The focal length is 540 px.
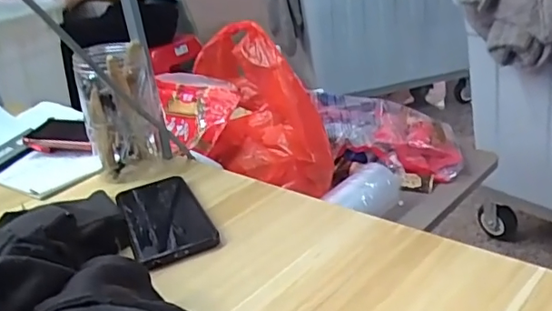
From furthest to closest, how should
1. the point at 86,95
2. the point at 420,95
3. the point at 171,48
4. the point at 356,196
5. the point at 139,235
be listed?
the point at 420,95 > the point at 171,48 > the point at 356,196 > the point at 139,235 > the point at 86,95

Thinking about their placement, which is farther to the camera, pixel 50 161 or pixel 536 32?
pixel 536 32

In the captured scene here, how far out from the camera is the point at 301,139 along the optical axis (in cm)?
82.8

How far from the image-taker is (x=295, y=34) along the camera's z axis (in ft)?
6.81

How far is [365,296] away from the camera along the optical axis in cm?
40.8

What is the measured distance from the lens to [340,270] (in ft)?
1.43

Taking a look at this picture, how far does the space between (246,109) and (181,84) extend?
113 millimetres

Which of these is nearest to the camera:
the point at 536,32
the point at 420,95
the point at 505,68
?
the point at 536,32

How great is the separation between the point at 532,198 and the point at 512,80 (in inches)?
11.43

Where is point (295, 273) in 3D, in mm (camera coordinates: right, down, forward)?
(16, 96, 439)

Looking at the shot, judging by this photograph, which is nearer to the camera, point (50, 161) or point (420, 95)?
point (50, 161)

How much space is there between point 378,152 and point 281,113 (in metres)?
0.18

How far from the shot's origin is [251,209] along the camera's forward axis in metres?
0.54

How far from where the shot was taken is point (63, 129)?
2.706 ft

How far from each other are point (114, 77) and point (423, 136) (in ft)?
1.77

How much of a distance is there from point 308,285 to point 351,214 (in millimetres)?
110

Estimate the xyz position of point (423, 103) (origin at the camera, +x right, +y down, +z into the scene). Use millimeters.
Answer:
(741, -262, 2712)

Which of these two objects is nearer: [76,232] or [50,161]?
[76,232]

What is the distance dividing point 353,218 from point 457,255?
10.4 centimetres

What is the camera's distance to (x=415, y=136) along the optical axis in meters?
0.91

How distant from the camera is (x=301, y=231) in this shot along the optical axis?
19.84 inches

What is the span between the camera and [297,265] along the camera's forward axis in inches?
17.63

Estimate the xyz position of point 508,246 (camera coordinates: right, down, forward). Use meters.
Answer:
(0.653, 0.256, 1.513)
